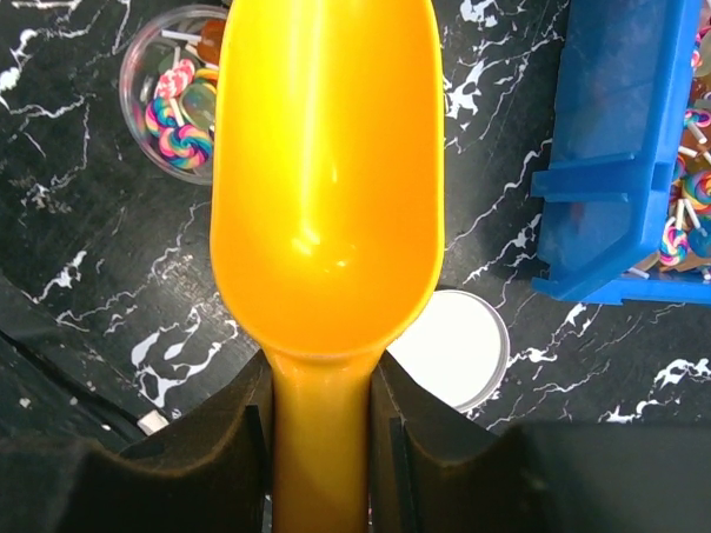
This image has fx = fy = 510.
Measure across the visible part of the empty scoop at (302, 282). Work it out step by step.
Physical span ≈ 5.4 cm
Endpoints: (216, 282), (437, 282)
Span in the image = 437 − 216 = 221 px
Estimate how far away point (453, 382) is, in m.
0.343
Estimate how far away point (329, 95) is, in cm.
14.6
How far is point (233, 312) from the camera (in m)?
0.123
